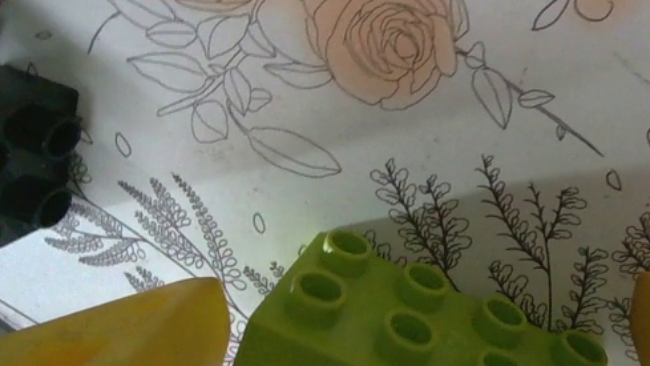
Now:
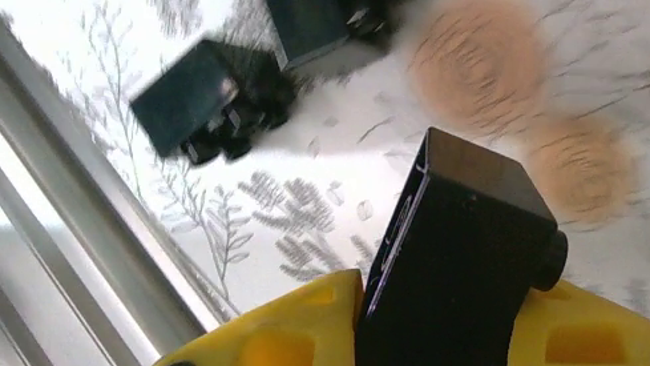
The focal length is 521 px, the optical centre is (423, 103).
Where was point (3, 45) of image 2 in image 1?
out of view
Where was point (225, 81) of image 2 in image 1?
out of view
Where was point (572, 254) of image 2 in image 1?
[396, 142]
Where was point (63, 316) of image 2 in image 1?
out of view
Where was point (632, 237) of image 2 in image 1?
[469, 101]
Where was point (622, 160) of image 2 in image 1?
out of view
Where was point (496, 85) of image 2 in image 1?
out of view
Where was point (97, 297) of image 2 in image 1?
out of view
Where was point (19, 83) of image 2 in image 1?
out of view
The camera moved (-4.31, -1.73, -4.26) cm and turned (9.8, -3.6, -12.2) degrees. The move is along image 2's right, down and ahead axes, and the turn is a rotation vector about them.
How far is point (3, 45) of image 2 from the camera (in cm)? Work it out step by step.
Same point in image 1: out of view, so can't triangulate
Estimated depth ≈ 19.3 cm
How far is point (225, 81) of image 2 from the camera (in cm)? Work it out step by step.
Same point in image 1: out of view, so can't triangulate
Estimated depth ≈ 13.3 cm
